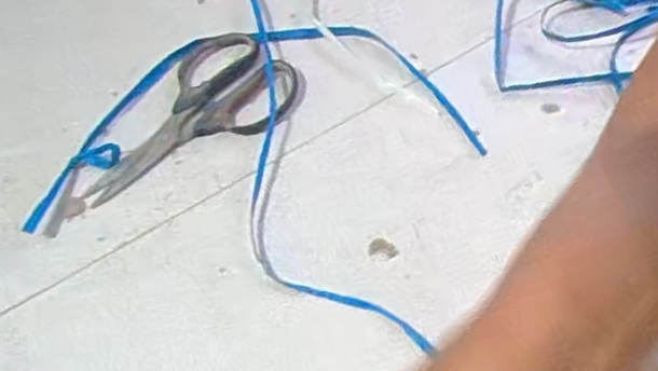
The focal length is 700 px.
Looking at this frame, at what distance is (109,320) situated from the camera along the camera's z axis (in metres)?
0.465

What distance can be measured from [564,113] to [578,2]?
11.6 cm

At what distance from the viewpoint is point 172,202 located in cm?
51.4

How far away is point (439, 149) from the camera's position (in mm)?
538

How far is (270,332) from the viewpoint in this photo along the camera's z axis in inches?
18.32

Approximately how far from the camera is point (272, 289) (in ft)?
1.574

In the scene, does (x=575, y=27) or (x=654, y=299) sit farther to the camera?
(x=575, y=27)

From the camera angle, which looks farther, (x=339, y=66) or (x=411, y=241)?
(x=339, y=66)

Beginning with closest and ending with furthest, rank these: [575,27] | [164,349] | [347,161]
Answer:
[164,349], [347,161], [575,27]

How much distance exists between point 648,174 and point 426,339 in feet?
0.816

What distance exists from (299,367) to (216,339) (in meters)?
0.057

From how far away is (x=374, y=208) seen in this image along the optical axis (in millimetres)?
514

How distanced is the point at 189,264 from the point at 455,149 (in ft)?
0.709

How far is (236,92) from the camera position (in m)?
0.558

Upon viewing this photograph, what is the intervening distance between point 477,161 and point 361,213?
9.9cm

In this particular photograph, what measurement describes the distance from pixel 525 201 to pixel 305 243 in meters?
0.163

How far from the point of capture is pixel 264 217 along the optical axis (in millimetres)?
512

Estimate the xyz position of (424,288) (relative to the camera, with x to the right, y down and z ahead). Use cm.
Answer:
(6.5, 7.0, 47.7)

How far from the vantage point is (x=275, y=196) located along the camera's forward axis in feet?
1.705

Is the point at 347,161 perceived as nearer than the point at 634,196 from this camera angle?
No

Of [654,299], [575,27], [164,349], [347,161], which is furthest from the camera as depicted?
[575,27]

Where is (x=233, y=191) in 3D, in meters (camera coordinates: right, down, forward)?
(-0.071, 0.004, 0.522)

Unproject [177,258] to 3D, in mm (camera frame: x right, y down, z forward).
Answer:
(-106, 51, 493)
